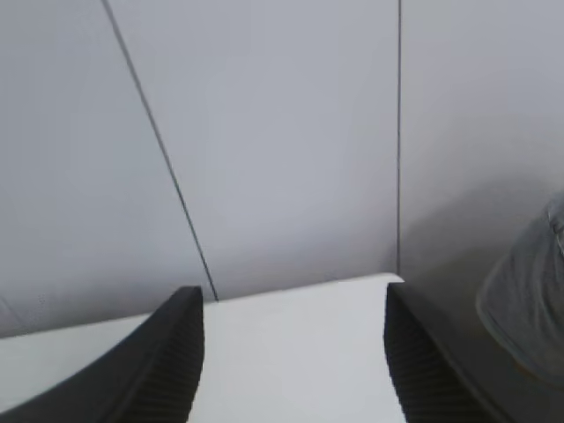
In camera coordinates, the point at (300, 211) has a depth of 849 mm.
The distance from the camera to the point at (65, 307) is 917 mm.
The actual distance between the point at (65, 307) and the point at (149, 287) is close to 172 mm.
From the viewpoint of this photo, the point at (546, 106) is 777 mm away.
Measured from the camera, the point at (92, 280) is 888 mm away.
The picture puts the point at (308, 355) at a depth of 778 mm.
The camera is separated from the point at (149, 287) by 916 mm.
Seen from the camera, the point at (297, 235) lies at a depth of 883 mm.
